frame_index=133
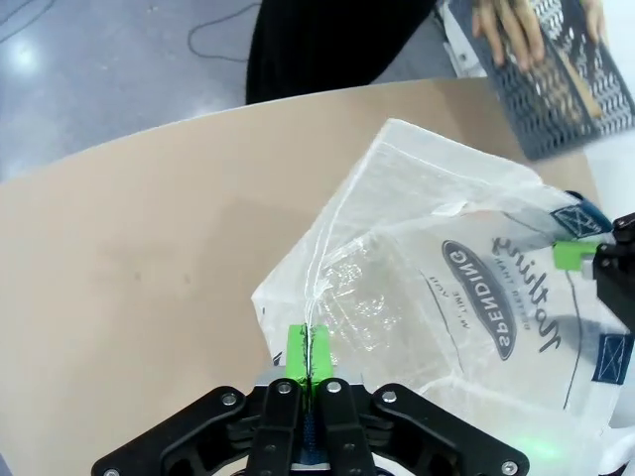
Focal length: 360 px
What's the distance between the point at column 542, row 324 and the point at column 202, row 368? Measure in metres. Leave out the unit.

0.362

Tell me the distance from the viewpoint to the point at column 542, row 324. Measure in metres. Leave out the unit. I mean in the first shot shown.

0.275

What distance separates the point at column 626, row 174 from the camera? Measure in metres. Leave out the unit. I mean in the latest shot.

1.001

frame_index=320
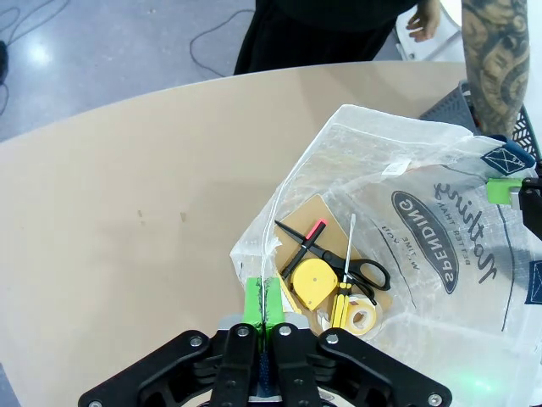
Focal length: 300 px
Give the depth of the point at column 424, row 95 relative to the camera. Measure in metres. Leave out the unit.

0.534

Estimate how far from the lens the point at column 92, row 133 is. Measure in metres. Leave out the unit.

0.384

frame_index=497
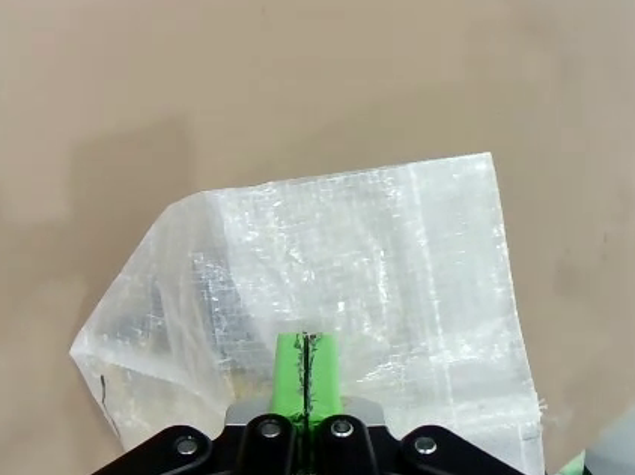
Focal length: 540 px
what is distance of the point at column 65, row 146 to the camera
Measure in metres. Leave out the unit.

0.307

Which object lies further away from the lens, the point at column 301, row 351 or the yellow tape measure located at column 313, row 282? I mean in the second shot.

yellow tape measure located at column 313, row 282

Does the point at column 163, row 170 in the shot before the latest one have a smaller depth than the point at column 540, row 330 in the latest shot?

Yes.

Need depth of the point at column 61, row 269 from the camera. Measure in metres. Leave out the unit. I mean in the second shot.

0.351

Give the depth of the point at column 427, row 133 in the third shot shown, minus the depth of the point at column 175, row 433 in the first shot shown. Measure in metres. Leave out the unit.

0.354

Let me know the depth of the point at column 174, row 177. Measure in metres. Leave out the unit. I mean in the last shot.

0.342

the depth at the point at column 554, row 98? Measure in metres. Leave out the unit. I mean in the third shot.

0.511

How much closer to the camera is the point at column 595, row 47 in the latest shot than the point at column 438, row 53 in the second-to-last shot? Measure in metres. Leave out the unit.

0.529

